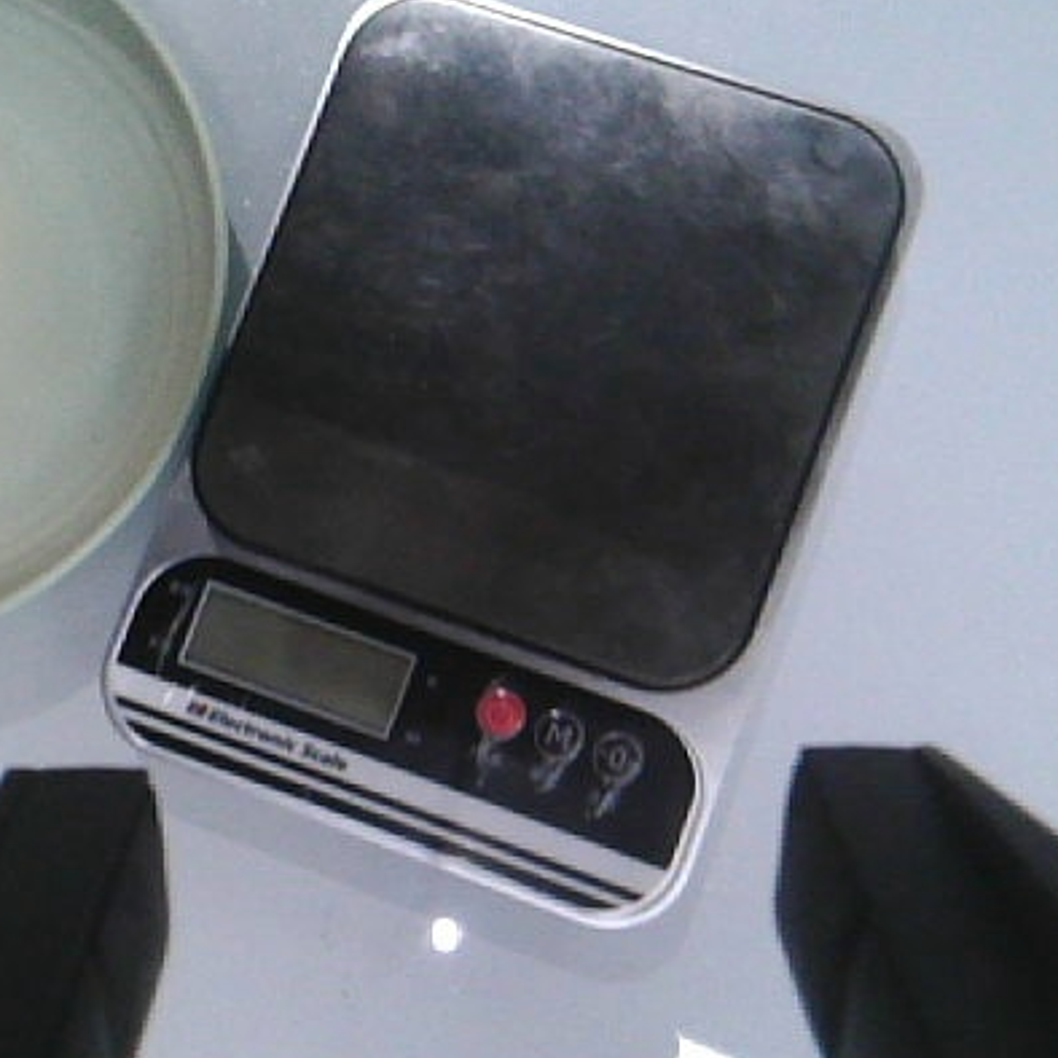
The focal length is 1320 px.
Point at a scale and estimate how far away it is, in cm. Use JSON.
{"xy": [530, 390], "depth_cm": 30.6}
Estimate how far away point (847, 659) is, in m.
0.330
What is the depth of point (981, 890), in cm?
9.3
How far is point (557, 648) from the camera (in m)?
0.300
